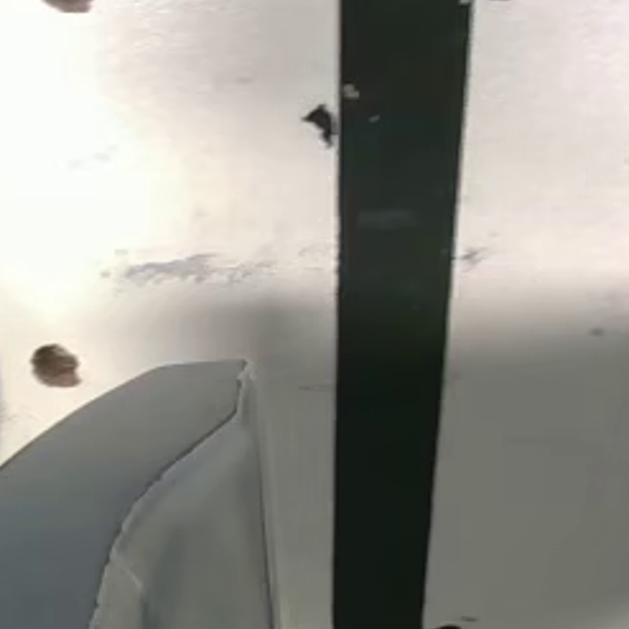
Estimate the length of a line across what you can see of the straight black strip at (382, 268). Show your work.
Actual size ~ 1.9 cm
Endpoints: (339, 265), (448, 274)
Size in pixels = sqrt((448 - 339)**2 + (274 - 265)**2) = 109 px
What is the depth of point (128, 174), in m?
0.166
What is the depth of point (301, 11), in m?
0.151
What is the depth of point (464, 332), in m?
0.179
